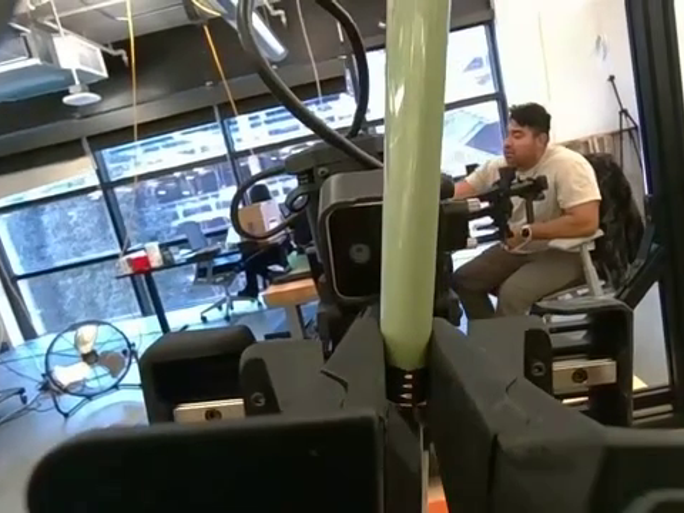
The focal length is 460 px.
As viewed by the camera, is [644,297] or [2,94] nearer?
[644,297]

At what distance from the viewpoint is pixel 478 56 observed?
3975 mm

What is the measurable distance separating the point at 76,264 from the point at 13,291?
2.331 ft

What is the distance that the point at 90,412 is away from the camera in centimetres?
330.0

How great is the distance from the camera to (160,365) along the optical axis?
0.175 meters

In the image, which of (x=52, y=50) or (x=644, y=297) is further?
(x=52, y=50)

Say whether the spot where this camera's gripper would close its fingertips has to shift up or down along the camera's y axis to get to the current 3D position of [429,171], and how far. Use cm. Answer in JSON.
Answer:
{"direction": "up", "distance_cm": 3.6}

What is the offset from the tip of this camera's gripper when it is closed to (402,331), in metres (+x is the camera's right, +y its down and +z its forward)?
(-0.006, -0.005, -0.017)

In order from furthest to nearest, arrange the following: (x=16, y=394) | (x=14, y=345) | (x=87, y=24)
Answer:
1. (x=14, y=345)
2. (x=87, y=24)
3. (x=16, y=394)

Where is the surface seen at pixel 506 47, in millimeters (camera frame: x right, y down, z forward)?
(1374, -1739, 3751)

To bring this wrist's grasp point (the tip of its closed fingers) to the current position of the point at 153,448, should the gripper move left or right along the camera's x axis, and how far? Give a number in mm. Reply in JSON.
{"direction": "left", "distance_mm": 32}

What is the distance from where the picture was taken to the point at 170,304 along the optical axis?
463.2 cm

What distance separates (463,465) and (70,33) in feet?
16.927

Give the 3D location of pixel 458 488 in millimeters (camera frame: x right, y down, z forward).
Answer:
(19, 38, 74)

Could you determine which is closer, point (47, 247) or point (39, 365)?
point (39, 365)

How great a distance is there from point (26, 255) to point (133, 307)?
1.208 metres

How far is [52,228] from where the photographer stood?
480.9 centimetres

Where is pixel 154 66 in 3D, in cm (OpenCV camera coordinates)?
(-173.5, -177.1, 442.3)

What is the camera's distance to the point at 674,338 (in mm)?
521

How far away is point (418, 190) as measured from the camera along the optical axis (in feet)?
0.275

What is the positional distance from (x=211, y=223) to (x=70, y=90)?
175.7 centimetres

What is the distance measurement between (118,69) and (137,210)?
132.2 centimetres

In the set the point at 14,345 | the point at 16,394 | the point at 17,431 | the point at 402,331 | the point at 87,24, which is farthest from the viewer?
the point at 14,345

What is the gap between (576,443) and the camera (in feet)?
0.128

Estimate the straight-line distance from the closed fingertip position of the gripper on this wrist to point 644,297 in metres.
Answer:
0.560

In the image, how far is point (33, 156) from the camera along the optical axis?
4.718 meters

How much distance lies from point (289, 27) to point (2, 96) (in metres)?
2.706
